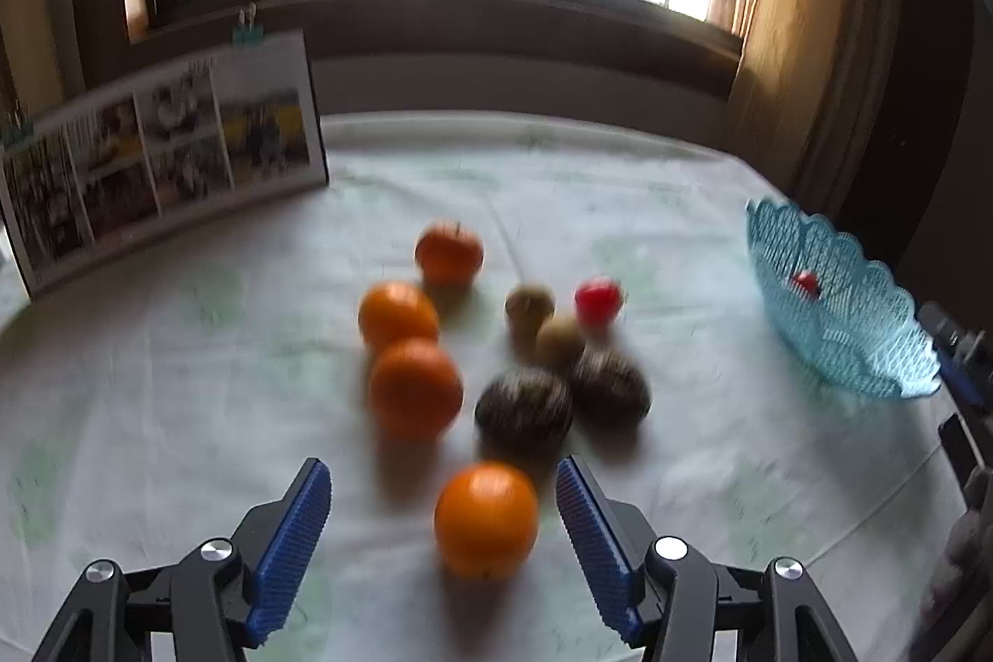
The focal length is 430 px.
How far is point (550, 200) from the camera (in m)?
0.34
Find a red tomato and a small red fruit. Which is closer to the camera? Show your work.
Red tomato: at (597, 299), depth ≈ 22.6 cm
Small red fruit: at (807, 280), depth ≈ 25.8 cm
Compare the depths: 22.6 < 25.8
Closer: red tomato
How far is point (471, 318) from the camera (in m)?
0.24
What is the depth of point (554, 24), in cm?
56.2
